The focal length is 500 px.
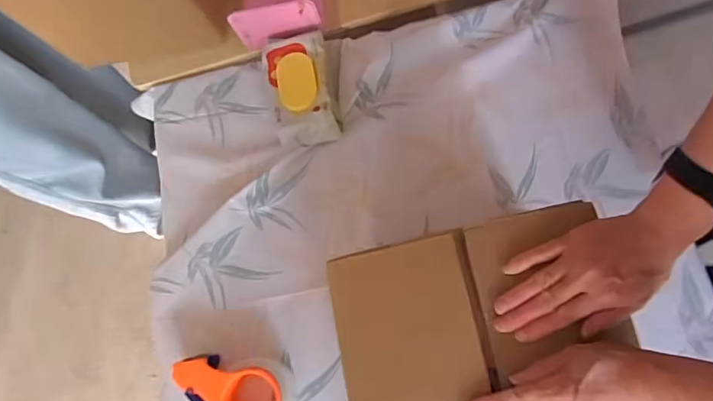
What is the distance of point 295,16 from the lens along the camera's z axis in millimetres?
780

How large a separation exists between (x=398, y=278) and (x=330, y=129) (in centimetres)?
34.9

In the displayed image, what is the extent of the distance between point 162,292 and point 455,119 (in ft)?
1.670

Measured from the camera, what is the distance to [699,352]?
0.651 m

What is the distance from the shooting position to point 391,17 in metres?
0.839

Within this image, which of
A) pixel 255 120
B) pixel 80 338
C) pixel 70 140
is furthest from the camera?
pixel 80 338

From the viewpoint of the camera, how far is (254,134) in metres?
0.841

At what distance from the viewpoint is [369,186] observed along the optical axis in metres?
0.774

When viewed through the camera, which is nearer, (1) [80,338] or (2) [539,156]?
(2) [539,156]

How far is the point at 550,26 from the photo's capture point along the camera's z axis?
767 mm

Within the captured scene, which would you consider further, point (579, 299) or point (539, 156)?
point (539, 156)

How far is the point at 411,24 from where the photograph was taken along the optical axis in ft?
2.698

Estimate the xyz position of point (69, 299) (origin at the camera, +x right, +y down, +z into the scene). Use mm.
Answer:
(-710, 244, 1310)

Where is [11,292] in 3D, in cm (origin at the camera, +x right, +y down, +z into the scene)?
(-84.8, 22.6, 131.3)

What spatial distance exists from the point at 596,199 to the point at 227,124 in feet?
1.927

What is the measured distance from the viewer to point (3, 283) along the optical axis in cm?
131.9

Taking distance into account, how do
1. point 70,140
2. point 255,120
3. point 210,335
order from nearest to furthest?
point 210,335
point 255,120
point 70,140

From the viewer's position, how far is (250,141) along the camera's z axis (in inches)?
33.29

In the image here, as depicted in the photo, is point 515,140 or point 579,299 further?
point 515,140

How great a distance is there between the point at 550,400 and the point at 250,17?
0.656m

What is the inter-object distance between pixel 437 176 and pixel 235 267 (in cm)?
33.4

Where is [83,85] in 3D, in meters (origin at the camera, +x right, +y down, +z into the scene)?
(-0.564, -0.241, 1.078)

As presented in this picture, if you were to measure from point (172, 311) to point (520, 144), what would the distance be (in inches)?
22.48
